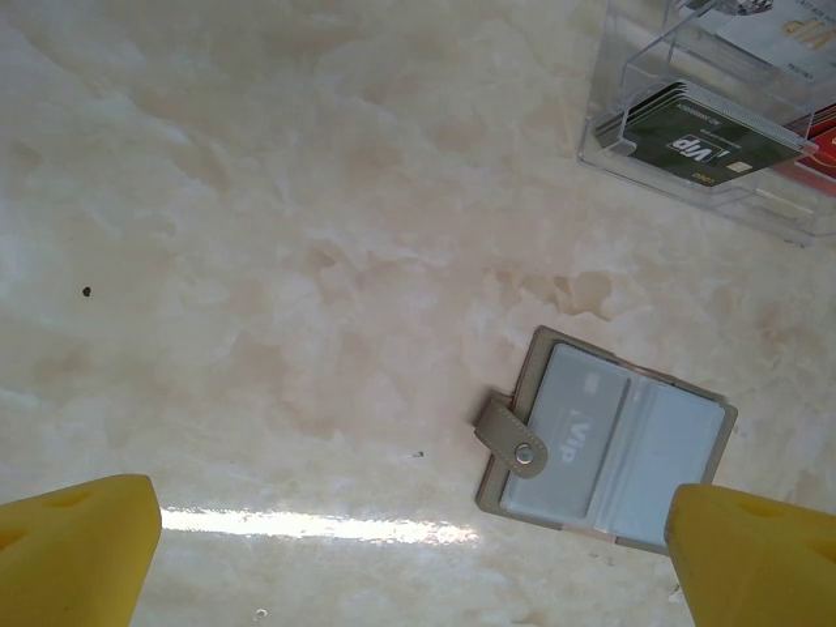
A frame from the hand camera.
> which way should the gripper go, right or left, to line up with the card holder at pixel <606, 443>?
right
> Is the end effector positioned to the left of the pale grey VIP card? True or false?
True.
